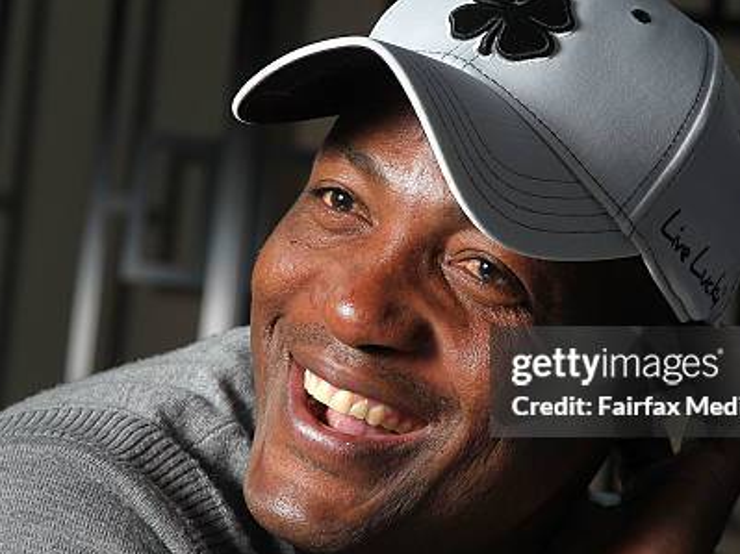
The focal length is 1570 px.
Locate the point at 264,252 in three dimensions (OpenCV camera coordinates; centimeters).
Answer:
(-7, -2, 106)

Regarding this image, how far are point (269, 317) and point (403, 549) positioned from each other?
0.18 m

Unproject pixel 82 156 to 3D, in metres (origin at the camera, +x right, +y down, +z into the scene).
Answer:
(-0.50, -0.21, 2.73)

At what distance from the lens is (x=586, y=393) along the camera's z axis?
1.08 metres

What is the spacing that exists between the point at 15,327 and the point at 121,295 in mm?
189

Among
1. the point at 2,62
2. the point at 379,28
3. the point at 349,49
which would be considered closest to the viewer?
the point at 349,49

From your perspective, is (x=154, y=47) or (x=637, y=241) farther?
(x=154, y=47)

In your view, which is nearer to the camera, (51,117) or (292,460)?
(292,460)

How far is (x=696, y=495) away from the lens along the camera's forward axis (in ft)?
3.88

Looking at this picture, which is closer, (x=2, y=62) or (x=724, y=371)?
(x=724, y=371)

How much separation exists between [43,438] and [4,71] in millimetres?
1758

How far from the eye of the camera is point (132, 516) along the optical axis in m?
0.98

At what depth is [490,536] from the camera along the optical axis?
3.45ft

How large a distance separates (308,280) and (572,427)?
22 centimetres

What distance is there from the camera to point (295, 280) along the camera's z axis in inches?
40.2

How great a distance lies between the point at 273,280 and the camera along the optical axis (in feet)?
3.39

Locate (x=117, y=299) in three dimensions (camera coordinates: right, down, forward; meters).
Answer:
(-0.43, 0.04, 2.71)

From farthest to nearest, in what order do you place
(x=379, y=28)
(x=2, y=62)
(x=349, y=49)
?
1. (x=2, y=62)
2. (x=379, y=28)
3. (x=349, y=49)

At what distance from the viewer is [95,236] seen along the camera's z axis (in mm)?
2655

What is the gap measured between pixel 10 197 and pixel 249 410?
1675mm

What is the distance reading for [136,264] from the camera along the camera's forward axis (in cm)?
268

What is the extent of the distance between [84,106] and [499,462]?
1.86m

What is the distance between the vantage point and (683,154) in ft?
3.32
